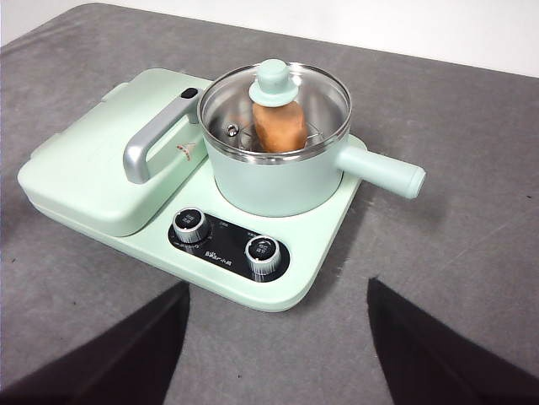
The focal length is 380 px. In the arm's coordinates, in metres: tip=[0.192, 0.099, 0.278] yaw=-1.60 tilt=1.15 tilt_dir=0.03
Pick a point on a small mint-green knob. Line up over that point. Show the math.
Small mint-green knob: pixel (274, 77)
Going straight down, the gripper lands: below the image
Error right in the image ≈ -0.012 m
Error up in the image ≈ 0.266 m
Image right, in the arm's axes = (cos(yaw), sin(yaw)) = (cos(-1.60), sin(-1.60)) = (-0.029, -1.000)
Image up, in the arm's axes = (-sin(yaw), cos(yaw)) = (1.000, -0.029)
Move = error right × image right + error up × image up = -0.012 × (-0.029, -1.000) + 0.266 × (1.000, -0.029) = (0.266, 0.004) m
New position = tip + move = (0.192, 0.099) + (0.266, 0.004) = (0.458, 0.103) m
Length of the move = √(0.266² + 0.004²) = 0.266 m
Lined up before the move (within 0.02 m)? 0.266 ≥ 0.02, so no
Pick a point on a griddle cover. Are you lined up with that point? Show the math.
Griddle cover: pixel (93, 170)
Going straight down, the gripper lands: below the image
Error right in the image ≈ -0.221 m
Error up in the image ≈ 0.253 m
Image right, in the arm's axes = (cos(yaw), sin(yaw)) = (cos(-1.60), sin(-1.60)) = (-0.029, -1.000)
Image up, in the arm's axes = (-sin(yaw), cos(yaw)) = (1.000, -0.029)
Move = error right × image right + error up × image up = -0.221 × (-0.029, -1.000) + 0.253 × (1.000, -0.029) = (0.259, 0.214) m
New position = tip + move = (0.192, 0.099) + (0.259, 0.214) = (0.451, 0.313) m
Length of the move = √(0.259² + 0.214²) = 0.336 m
Lined up (within 0.02 m)? 0.336 ≥ 0.02, so no
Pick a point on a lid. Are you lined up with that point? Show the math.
Lid: pixel (277, 102)
Going straight down, the gripper lands: below the image
Error right in the image ≈ -0.011 m
Error up in the image ≈ 0.257 m
Image right, in the arm's axes = (cos(yaw), sin(yaw)) = (cos(-1.60), sin(-1.60)) = (-0.029, -1.000)
Image up, in the arm's axes = (-sin(yaw), cos(yaw)) = (1.000, -0.029)
Move = error right × image right + error up × image up = -0.011 × (-0.029, -1.000) + 0.257 × (1.000, -0.029) = (0.257, 0.004) m
New position = tip + move = (0.192, 0.099) + (0.257, 0.004) = (0.449, 0.103) m
Length of the move = √(0.257² + 0.004²) = 0.257 m
Lined up (within 0.02 m)? 0.257 ≥ 0.02, so no
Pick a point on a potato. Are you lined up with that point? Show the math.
Potato: pixel (280, 126)
Going straight down, the gripper lands: below the image
Error right in the image ≈ -0.010 m
Error up in the image ≈ 0.256 m
Image right, in the arm's axes = (cos(yaw), sin(yaw)) = (cos(-1.60), sin(-1.60)) = (-0.029, -1.000)
Image up, in the arm's axes = (-sin(yaw), cos(yaw)) = (1.000, -0.029)
Move = error right × image right + error up × image up = -0.010 × (-0.029, -1.000) + 0.256 × (1.000, -0.029) = (0.256, 0.003) m
New position = tip + move = (0.192, 0.099) + (0.256, 0.003) = (0.448, 0.102) m
Length of the move = √(0.256² + 0.003²) = 0.256 m
Lined up (within 0.02 m)? 0.256 ≥ 0.02, so no
